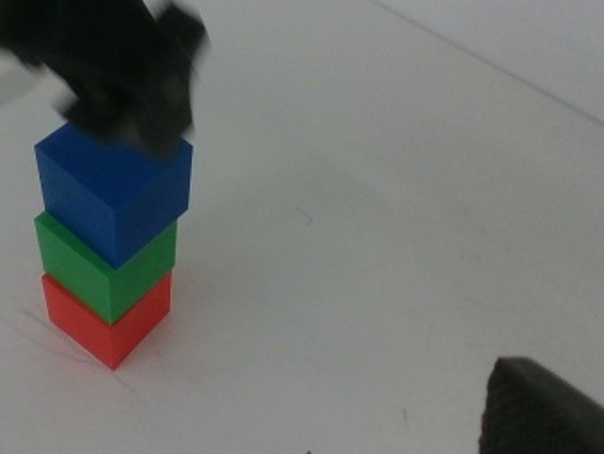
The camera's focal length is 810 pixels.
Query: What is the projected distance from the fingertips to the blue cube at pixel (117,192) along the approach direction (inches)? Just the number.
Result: 8.7
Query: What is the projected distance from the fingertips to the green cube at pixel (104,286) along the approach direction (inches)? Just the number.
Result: 9.7
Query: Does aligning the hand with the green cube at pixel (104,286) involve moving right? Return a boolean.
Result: False
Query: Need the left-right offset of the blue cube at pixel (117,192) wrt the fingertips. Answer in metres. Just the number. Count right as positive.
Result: -0.042
